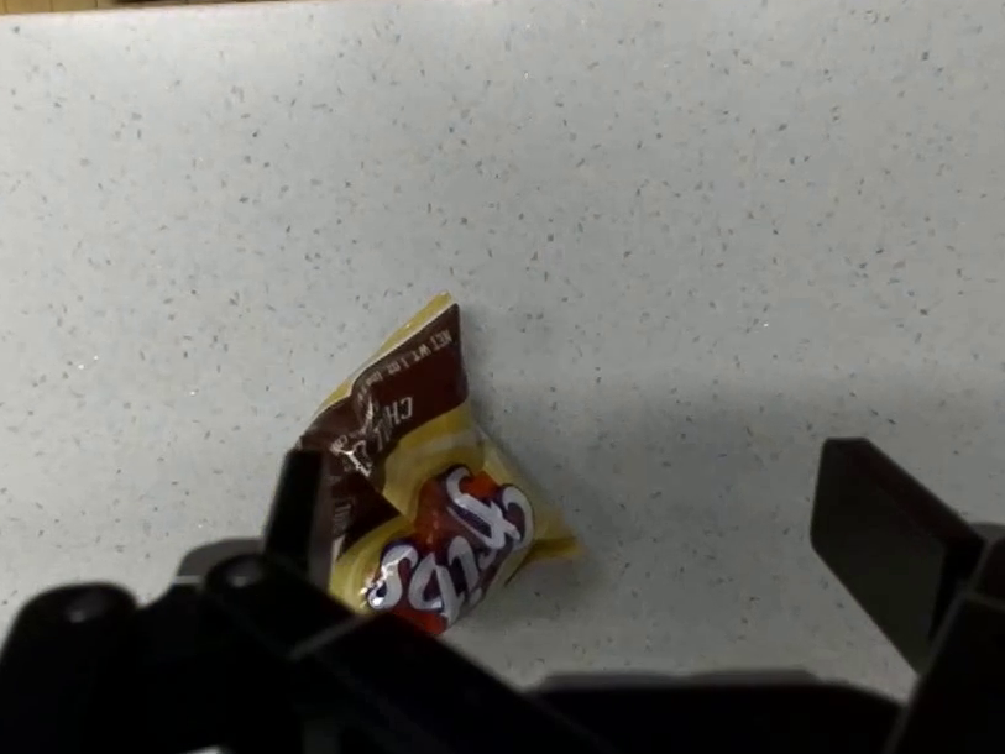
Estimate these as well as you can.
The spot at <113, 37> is 0.0 cm above the countertop.
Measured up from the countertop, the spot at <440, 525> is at 6.4 cm.
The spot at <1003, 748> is 29.4 cm above the countertop.
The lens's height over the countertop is 36.1 cm.
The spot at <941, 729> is 29.1 cm above the countertop.
